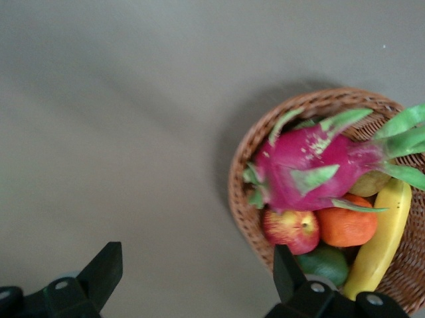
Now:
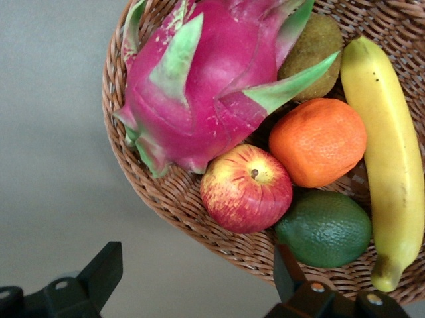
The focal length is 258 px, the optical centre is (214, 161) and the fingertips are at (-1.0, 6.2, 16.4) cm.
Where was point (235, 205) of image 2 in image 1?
[287, 240]
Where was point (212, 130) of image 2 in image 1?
[304, 207]
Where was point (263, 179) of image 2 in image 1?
[306, 230]
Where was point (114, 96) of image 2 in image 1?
[251, 145]
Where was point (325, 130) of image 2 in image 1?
[355, 223]
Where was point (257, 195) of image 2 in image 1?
[302, 240]
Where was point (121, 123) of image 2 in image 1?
[246, 164]
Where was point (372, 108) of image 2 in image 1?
[385, 218]
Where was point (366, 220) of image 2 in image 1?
[346, 273]
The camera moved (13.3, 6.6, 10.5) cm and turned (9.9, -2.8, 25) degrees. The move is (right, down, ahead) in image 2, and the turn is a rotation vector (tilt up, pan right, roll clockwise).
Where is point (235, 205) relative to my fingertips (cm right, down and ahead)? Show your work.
Same point in image 1: (287, 240)
Lens distortion: small
Without the rotation = (287, 240) rotated by (-9.9, 2.8, -25) degrees = (344, 247)
Disparity in x = 344 - 235 = 109 px
Pixels from centre = 344 - 214 = 130 px
Depth = (focal length * move right - pixels from centre * move ahead) / disparity = (258 * 13.3 - 130 * 10.5) / 109 = (3431.4 - 1365) / 109 = 2066.4 / 109 = 19.0 cm
Right of the camera = (x - centre x) * depth / focal length = (235 - 214) * 19.0 / 258 = 1.5 cm
Down from the camera = (y - centre y) * depth / focal length = (205 - 161) * 19.0 / 258 = 3.2 cm
From the fingertips = (right, down, depth) - fingertips = (1.5, 3.2, 19.0) - (-1.0, 6.2, 16.4) = (2.5, -3.0, 2.6) cm
Would the fingertips close on that exact spot? no
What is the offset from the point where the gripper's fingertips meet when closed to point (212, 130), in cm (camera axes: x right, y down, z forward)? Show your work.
Same point in image 1: (304, 207)
Lens distortion: small
Without the rotation = (304, 207) rotated by (-9.9, 2.8, -25) degrees = (343, 206)
Disparity in x = 343 - 212 = 131 px
Pixels from centre = 343 - 214 = 129 px
Depth = (focal length * move right - pixels from centre * move ahead) / disparity = (258 * 13.3 - 129 * 10.5) / 131 = (3431.4 - 1354.5) / 131 = 2076.9 / 131 = 15.9 cm
Right of the camera = (x - centre x) * depth / focal length = (212 - 214) * 15.9 / 258 = -0.1 cm
Down from the camera = (y - centre y) * depth / focal length = (130 - 161) * 15.9 / 258 = -1.9 cm
From the fingertips = (right, down, depth) - fingertips = (-0.1, -1.9, 15.9) - (-1.0, 6.2, 16.4) = (0.9, -8.1, -0.5) cm
Would the fingertips close on that exact spot? no
